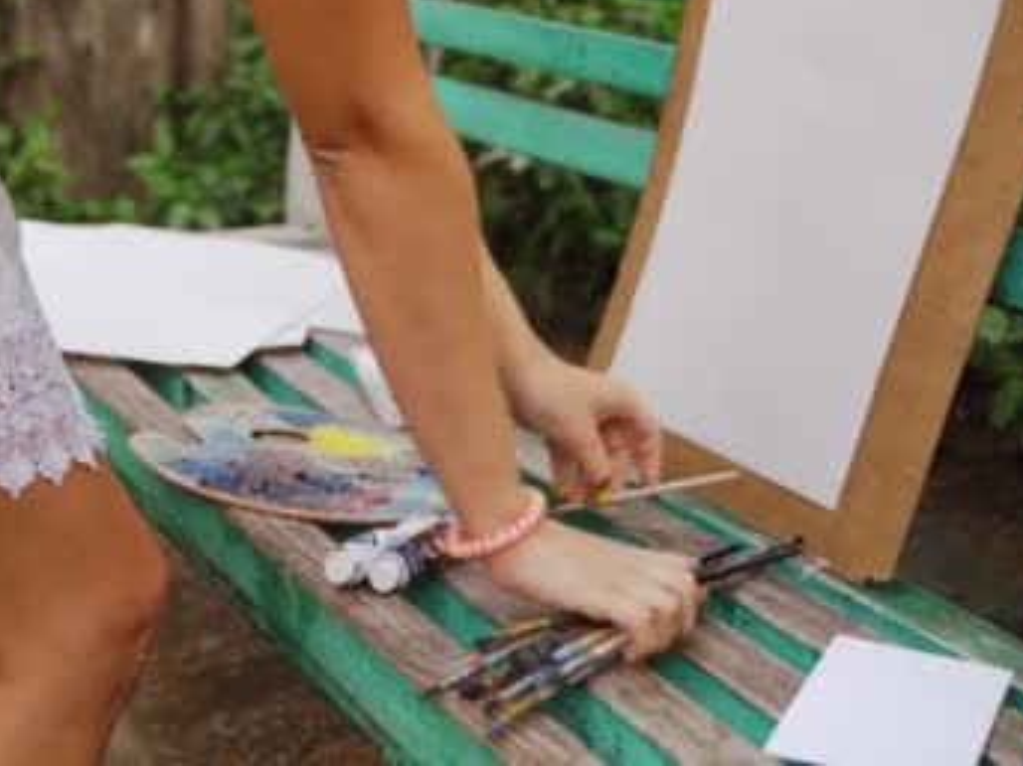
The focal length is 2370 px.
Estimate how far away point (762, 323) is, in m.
1.784
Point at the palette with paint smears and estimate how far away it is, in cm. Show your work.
Location: (296, 466)
Edges: (132, 442), (439, 487)
Apparent size = √((439 - 132)² + (487 - 442)²) = 310 px
Actual size ≈ 22.3 cm
Depth = focal length × actual size / apparent size = 2370 × 22.3 / 310 = 170.5 cm
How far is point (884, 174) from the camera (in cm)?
170.0
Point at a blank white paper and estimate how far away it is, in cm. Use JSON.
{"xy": [812, 162], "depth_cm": 176.5}
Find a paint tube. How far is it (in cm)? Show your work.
Location: (374, 546)
Edges: (326, 576), (436, 517)
Apparent size = √((436 - 326)² + (576 - 517)²) = 125 px
Actual size ≈ 8.0 cm
Depth = focal length × actual size / apparent size = 2370 × 8.0 / 125 = 151.7 cm
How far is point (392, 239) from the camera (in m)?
1.303
